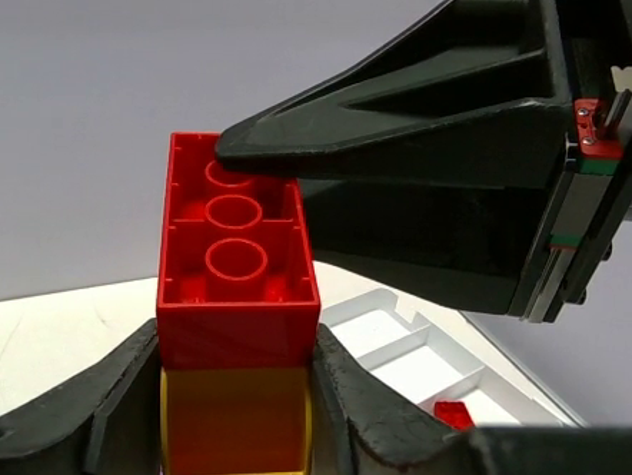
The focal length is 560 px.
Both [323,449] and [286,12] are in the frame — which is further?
[286,12]

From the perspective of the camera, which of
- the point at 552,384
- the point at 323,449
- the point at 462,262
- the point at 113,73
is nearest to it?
the point at 323,449

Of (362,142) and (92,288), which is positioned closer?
(362,142)

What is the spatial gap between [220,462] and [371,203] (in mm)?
82

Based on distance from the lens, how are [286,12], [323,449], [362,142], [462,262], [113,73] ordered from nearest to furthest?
[323,449] < [362,142] < [462,262] < [113,73] < [286,12]

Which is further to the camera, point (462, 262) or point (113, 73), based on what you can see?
point (113, 73)

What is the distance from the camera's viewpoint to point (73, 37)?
1.726ft

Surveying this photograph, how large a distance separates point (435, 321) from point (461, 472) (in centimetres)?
72.4

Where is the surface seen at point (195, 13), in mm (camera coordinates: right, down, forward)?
(-123, -227, 572)

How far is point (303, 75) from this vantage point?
67.1cm

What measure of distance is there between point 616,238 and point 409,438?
647 mm

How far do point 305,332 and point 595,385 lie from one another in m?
0.664

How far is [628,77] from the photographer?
0.401 feet

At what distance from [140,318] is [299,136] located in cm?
56.0

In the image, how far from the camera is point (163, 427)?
118 mm

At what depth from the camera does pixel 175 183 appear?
0.139m

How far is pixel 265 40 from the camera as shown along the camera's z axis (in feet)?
2.052

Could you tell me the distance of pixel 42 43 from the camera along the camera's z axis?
515 millimetres

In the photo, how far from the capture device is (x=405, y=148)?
0.130 meters

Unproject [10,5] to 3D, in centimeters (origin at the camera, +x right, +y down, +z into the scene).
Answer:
(-27.3, -20.9, 48.6)

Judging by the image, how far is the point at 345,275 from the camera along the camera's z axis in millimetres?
797

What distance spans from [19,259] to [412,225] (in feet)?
1.921

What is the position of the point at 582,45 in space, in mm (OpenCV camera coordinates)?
(66, -48, 149)
